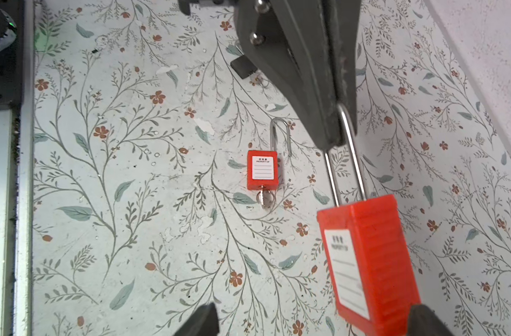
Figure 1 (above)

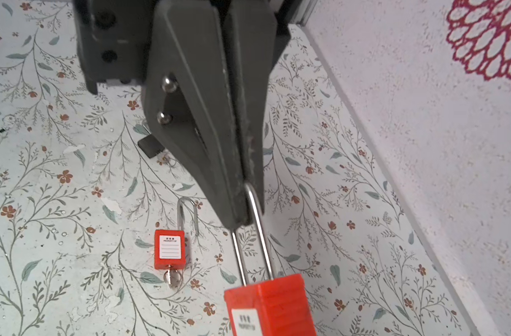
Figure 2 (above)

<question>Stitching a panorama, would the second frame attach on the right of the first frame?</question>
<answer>Yes</answer>
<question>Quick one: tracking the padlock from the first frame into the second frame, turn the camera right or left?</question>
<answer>Left</answer>
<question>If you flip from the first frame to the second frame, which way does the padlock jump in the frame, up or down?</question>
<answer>Down</answer>
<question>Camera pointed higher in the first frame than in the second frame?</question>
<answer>No</answer>
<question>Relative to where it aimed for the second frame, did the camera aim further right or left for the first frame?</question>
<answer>Left</answer>
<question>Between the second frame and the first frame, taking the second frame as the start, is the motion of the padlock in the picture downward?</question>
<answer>No</answer>
